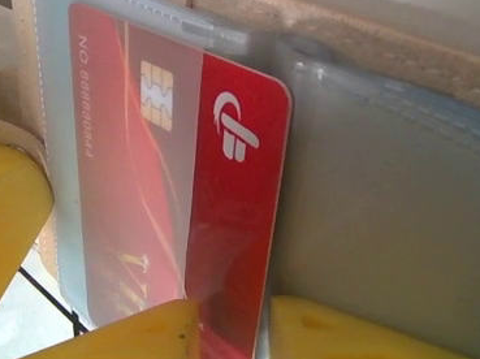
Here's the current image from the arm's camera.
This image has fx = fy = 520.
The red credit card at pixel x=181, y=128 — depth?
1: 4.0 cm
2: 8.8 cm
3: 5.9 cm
2: 8.8 cm
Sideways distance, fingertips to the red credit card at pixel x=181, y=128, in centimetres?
0.9 cm to the left.
